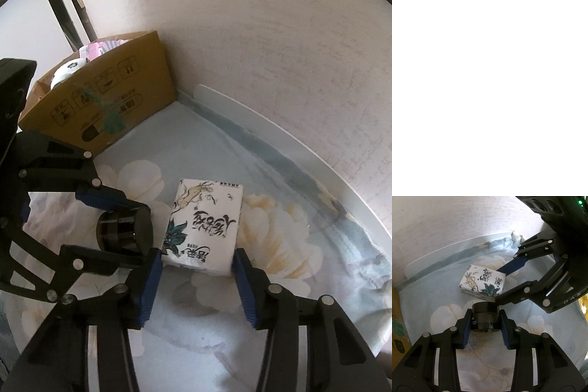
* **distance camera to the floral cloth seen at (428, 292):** 0.15 m
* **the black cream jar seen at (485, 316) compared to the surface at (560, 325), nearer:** the black cream jar seen at (485, 316)
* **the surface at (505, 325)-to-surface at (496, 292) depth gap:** 0.05 m
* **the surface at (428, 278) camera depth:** 0.16 m
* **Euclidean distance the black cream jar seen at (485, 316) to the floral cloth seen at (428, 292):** 0.12 m
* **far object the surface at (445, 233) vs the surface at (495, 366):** the surface at (445, 233)
